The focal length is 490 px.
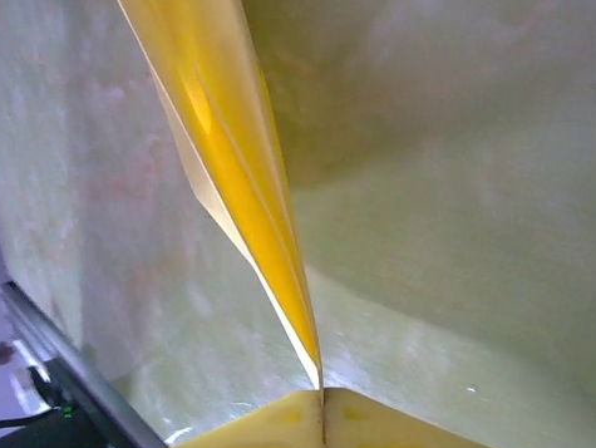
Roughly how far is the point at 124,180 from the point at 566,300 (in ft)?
0.646

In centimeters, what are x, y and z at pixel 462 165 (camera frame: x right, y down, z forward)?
(3.3, -1.2, 9.7)

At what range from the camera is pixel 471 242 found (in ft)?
0.328

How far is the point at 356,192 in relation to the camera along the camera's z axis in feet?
0.397

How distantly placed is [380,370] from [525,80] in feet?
0.266

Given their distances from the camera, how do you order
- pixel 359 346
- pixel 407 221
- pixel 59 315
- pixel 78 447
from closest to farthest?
pixel 407 221 → pixel 359 346 → pixel 78 447 → pixel 59 315

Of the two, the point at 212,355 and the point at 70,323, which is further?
the point at 70,323

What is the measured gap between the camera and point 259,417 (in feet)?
0.260

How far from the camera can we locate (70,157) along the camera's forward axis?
0.928 ft

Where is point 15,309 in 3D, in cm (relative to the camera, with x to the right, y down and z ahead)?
(-32.5, 9.8, 56.9)

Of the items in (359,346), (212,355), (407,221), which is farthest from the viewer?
(212,355)

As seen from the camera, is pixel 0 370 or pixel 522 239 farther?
pixel 0 370

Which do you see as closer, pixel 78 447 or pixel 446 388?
pixel 446 388

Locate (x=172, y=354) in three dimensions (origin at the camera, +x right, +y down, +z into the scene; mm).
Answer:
(-61, 63, 239)

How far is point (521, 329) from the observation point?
96 millimetres

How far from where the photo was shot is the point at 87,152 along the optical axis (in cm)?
26.1

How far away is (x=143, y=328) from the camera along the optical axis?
10.28 inches

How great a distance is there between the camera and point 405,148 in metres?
0.107

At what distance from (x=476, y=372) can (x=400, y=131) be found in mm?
56

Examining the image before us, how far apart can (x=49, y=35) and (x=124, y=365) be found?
0.194m

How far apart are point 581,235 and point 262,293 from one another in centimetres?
10.4

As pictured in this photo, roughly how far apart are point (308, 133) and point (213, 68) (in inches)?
1.15

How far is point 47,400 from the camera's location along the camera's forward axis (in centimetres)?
44.2
